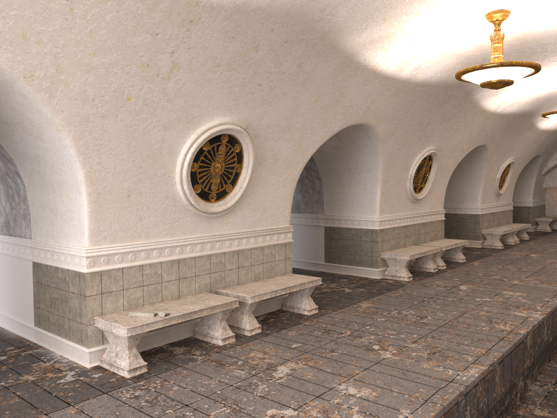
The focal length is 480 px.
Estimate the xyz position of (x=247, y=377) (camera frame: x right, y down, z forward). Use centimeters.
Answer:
(-30, 162, 464)

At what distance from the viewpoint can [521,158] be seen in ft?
51.4

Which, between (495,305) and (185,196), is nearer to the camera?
(185,196)

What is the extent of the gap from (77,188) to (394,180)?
6.55 metres

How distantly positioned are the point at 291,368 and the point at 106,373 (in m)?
1.83

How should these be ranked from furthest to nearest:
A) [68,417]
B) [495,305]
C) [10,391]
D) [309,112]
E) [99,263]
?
[495,305] > [309,112] > [99,263] > [10,391] > [68,417]

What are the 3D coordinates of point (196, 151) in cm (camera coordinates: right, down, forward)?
(-96, -67, 560)

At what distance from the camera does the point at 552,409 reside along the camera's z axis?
20.1ft

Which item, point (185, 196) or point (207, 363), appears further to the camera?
point (185, 196)

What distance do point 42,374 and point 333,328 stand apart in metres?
3.37

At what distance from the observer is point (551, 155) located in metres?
18.3

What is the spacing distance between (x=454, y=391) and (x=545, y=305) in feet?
12.9

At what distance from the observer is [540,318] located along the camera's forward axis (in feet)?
21.6

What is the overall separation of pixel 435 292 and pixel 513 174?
31.2 ft

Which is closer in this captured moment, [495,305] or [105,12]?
[105,12]

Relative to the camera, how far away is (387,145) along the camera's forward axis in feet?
29.3

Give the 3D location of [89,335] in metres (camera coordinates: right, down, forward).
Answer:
(-1.94, 1.30, 4.94)

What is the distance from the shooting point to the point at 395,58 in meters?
6.88

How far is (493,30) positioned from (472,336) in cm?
422

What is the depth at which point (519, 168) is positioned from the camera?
16116 mm

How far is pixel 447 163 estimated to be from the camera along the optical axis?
37.5ft

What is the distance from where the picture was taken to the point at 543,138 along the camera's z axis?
51.4 ft

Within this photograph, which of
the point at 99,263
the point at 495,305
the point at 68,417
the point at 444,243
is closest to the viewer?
the point at 68,417
